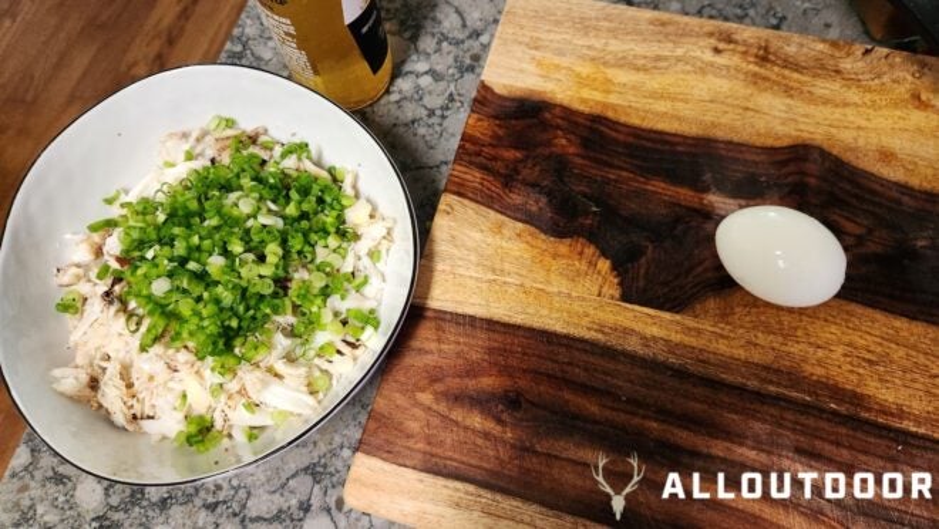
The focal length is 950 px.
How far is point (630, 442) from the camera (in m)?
0.38
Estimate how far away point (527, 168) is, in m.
0.42
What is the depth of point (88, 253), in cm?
41.9
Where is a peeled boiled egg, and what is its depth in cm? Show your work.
Pixel: (781, 255)
Edge pixels: (717, 229), (844, 280)
Size in the image = sqrt((844 - 717)**2 + (280 - 229)**2) = 137 px
True size ~ 5.5 cm
Depth = focal length * true size / size in the image = 950 * 5.5 / 137 = 38.1 cm
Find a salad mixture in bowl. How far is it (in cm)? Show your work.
Pixel: (222, 287)
Edge pixels: (83, 401), (356, 179)
Size in the image = sqrt((356 - 83)**2 + (401 - 179)**2) = 352 px
True size ~ 14.8 cm
Depth = focal length * true size / size in the image = 950 * 14.8 / 352 = 39.9 cm
